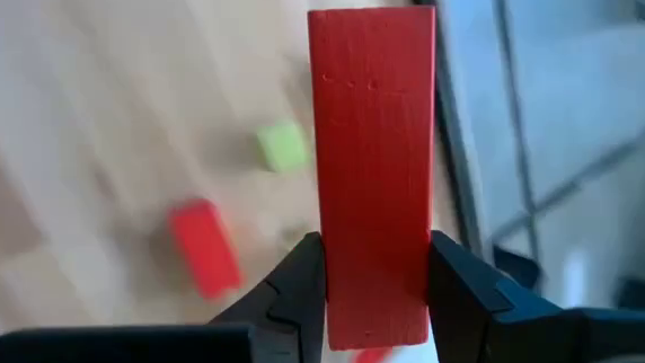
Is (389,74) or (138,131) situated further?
(138,131)

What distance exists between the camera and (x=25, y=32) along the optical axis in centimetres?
21.3

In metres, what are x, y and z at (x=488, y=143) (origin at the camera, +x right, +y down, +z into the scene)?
(0.806, -0.183, 1.741)

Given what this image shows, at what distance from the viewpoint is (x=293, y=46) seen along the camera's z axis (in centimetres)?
29.1

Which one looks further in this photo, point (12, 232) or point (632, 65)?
point (632, 65)

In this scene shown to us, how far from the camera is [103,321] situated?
0.253 m

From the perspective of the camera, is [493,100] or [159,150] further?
[493,100]

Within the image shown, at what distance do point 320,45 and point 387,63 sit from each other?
1.5 centimetres

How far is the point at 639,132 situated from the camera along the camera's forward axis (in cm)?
252.6

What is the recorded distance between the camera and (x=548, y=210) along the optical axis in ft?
6.897

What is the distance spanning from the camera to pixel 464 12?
1544mm

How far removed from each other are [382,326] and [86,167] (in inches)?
8.68

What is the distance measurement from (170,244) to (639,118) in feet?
10.747

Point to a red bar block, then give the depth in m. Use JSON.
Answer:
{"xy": [371, 140], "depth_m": 0.086}

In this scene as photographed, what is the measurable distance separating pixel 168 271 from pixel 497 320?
258mm

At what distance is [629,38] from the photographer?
225.1cm

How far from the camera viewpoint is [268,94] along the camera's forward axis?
11.31 inches

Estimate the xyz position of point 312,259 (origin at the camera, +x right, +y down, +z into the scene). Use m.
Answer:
(-0.002, 0.018, 0.086)
